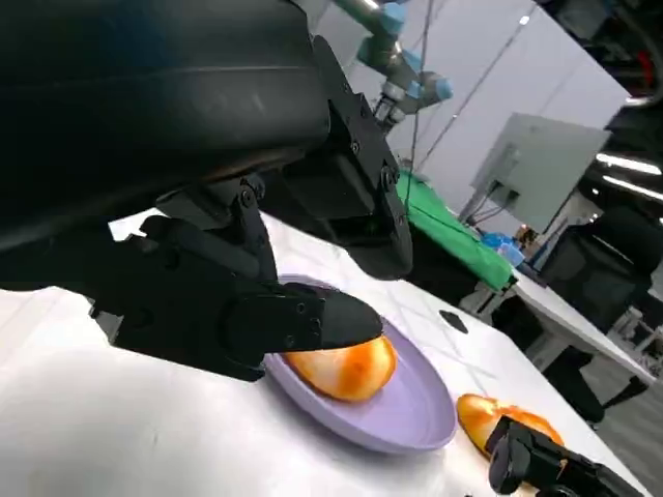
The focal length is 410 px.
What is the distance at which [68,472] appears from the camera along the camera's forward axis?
16.6cm

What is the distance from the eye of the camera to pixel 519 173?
4.954 ft

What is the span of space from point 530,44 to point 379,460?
92.83 inches

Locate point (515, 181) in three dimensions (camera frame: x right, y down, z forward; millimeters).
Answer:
(664, -256, 1513)

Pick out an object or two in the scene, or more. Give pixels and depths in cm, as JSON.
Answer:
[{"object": "plated bread", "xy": [342, 371], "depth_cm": 29.2}]

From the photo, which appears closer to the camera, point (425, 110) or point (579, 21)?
point (425, 110)

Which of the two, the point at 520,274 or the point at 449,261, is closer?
the point at 449,261

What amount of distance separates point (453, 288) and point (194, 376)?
857mm

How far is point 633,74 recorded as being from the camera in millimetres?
3958

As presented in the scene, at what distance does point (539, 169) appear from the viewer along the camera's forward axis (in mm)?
1415

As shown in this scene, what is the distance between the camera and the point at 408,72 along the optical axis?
1251mm

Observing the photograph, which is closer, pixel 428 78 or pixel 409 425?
pixel 409 425

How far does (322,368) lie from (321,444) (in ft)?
0.17

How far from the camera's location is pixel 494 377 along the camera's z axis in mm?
578

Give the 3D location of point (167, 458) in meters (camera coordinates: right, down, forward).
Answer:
(-0.083, 0.102, 0.197)

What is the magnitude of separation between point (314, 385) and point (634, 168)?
5.96m

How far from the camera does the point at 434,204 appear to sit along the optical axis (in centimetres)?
127.2

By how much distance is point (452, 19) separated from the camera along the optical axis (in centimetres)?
198.3
